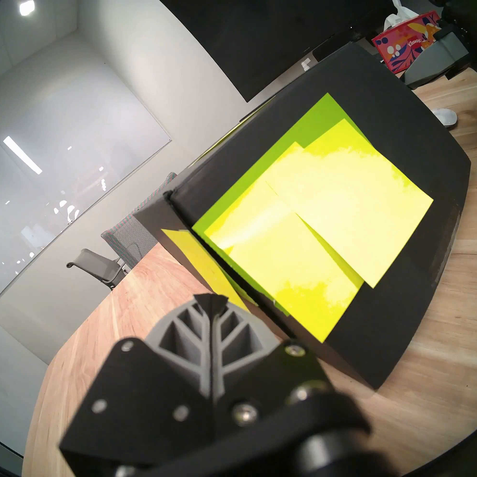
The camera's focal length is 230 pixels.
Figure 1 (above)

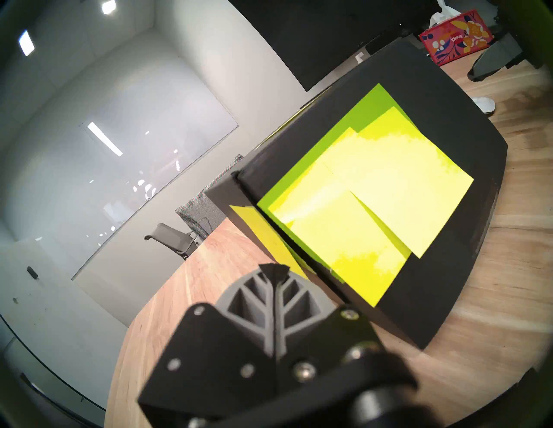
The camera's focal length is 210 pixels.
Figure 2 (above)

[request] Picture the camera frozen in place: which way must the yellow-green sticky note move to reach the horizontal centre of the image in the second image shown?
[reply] left
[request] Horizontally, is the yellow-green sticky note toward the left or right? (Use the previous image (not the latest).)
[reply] right
